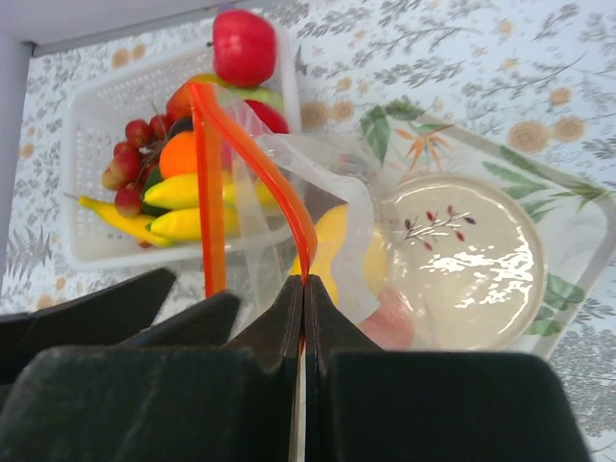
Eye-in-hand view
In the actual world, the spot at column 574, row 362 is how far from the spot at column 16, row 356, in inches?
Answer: 18.6in
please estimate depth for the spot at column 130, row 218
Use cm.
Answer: 50.9cm
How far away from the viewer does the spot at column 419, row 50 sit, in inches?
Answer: 18.7in
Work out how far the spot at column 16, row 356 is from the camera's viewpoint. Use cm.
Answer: 19.9cm
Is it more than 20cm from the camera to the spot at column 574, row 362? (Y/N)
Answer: Y
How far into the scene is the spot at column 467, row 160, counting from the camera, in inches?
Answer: 17.2in
